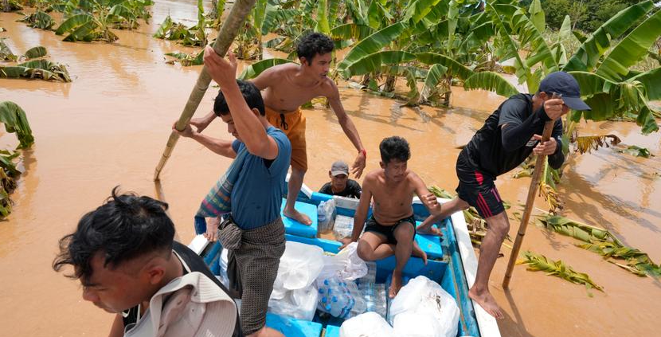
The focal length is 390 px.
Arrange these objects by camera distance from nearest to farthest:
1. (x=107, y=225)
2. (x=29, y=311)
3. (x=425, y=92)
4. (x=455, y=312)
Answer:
1. (x=107, y=225)
2. (x=455, y=312)
3. (x=29, y=311)
4. (x=425, y=92)

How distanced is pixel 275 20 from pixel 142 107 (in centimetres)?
465

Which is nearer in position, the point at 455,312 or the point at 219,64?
the point at 219,64

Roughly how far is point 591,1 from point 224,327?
41.2 m

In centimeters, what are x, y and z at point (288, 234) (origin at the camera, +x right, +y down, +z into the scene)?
(-34, 55, 329)

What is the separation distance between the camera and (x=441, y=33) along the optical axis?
26.0ft

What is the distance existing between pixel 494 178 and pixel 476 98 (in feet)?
31.5

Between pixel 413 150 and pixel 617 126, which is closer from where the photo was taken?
pixel 413 150

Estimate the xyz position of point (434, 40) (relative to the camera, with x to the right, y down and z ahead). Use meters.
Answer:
(2.21, -2.71, 8.22)

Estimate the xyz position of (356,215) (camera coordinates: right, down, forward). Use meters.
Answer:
(0.21, 0.38, 3.16)

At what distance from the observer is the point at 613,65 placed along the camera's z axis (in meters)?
4.63

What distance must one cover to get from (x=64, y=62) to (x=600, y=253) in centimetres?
1194

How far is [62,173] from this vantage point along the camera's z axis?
4888 millimetres

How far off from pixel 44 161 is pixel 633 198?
8.54 metres

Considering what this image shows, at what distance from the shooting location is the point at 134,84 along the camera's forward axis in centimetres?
894

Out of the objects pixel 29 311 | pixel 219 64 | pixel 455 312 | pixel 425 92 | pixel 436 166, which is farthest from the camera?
pixel 425 92

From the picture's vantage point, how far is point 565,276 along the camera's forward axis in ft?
12.6

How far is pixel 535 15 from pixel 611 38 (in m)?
1.84

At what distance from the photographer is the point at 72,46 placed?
1240 cm

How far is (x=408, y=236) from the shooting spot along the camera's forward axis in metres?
2.95

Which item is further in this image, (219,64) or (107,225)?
(219,64)

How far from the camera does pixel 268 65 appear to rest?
754cm

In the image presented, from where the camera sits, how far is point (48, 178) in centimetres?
473
